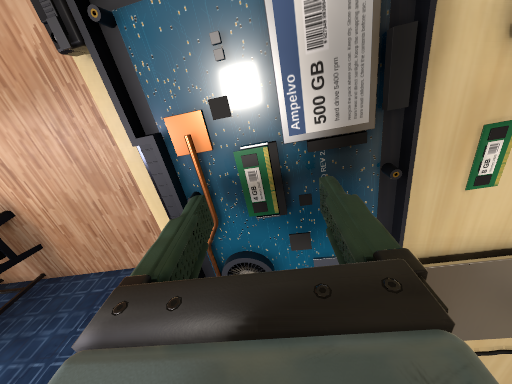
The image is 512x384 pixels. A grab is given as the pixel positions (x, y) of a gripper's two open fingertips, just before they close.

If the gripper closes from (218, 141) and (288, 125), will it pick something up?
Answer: No

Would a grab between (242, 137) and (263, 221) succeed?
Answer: Yes

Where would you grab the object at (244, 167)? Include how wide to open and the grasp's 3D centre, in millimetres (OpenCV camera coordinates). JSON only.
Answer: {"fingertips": [[231, 186], [294, 177]], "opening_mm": 61, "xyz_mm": [6, -9, 192]}

